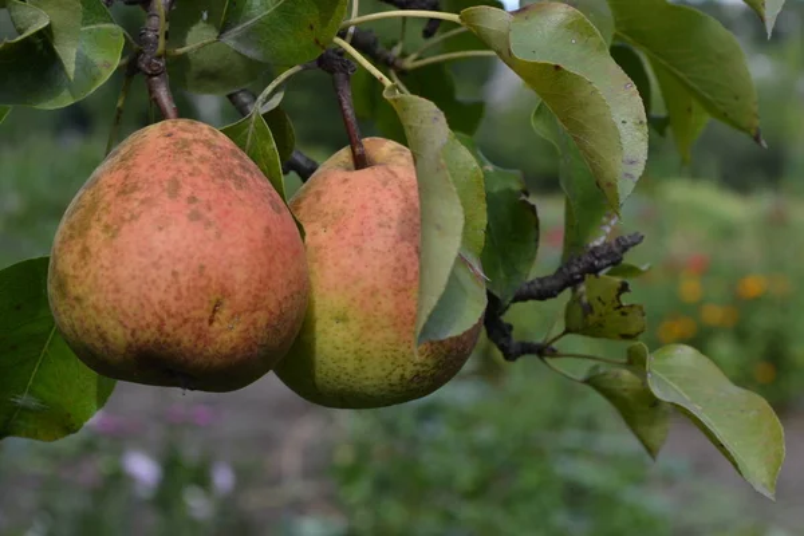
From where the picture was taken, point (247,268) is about 468 mm away.
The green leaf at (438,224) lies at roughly 443 mm from the camera.
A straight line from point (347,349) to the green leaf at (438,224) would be 76 mm long.
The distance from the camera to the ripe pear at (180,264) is 461 mm.
